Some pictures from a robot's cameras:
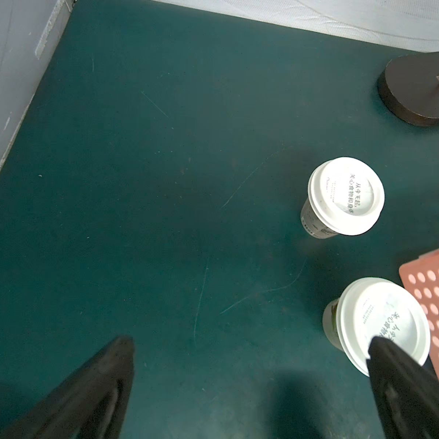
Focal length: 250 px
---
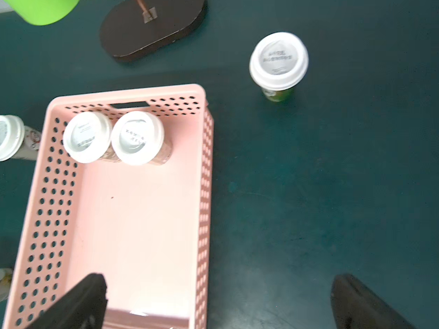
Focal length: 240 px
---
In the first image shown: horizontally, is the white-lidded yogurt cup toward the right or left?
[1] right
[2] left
[1] right
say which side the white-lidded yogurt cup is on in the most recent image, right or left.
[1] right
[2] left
[2] left
